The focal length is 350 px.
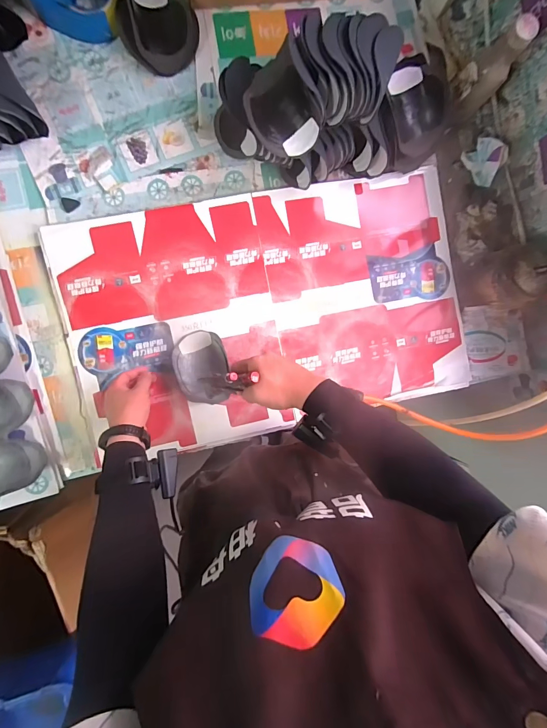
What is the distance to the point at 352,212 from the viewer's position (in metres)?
0.736

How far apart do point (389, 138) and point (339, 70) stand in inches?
6.93

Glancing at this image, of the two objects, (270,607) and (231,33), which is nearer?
(270,607)

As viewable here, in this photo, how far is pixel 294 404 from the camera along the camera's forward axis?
46.9 cm

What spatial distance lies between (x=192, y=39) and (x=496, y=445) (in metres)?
1.188

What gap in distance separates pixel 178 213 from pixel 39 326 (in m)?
0.340

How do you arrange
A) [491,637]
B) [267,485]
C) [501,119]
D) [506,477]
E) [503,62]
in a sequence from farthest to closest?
[506,477], [501,119], [503,62], [267,485], [491,637]

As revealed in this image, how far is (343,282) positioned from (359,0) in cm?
59.5

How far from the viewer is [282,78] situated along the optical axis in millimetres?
570

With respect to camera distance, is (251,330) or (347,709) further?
(251,330)

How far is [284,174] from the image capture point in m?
0.710

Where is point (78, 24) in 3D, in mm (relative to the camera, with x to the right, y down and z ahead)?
(-359, -624, 644)

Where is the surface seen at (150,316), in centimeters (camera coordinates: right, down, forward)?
(-23.8, -9.2, 68.0)

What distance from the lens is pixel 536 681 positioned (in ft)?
0.628

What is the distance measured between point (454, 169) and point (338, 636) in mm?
889

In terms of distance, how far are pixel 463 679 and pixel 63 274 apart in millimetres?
761

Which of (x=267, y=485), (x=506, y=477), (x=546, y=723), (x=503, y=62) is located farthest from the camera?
(x=506, y=477)

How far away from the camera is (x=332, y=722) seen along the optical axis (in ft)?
0.644

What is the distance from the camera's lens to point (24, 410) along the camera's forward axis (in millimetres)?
655

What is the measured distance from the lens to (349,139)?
25.63 inches

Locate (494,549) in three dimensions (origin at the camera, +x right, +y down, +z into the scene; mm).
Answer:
(186, 157, 296)

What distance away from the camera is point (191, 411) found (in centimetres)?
69.2
